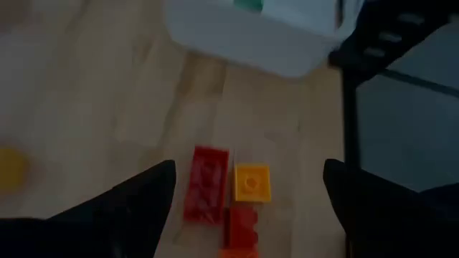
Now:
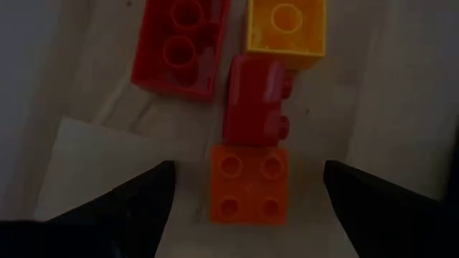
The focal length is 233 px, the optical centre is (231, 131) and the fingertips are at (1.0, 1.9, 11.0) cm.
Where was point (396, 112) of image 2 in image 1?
[311, 222]
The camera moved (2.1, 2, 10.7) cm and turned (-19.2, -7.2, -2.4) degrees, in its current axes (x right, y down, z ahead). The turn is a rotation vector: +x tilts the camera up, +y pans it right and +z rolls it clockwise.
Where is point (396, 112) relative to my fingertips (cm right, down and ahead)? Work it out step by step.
In image 1: (311, 222)
Lens distortion: small
Without the rotation = (311, 222) rotated by (19.2, 7.2, 2.4) degrees = (336, 146)
Shift in x = 336 - 396 = -60 px
Pixels from centre = 336 - 231 = 105 px
Depth = (focal length × move right - pixels from centre × move ahead) / shift = (233 × 2.1 - 105 × 10.7) / (-60) = (489.3 - 1123.5) / (-60) = -634.2 / (-60) = 10.6 cm
Right of the camera ≈ 7.7 cm
Down from the camera ≈ -0.9 cm
Offset = (right, down, depth) - fingertips = (7.7, -0.9, 10.6) - (1.0, 1.9, 11.0) = (6.7, -2.8, -0.4) cm
Is that point where the fingertips would close? no
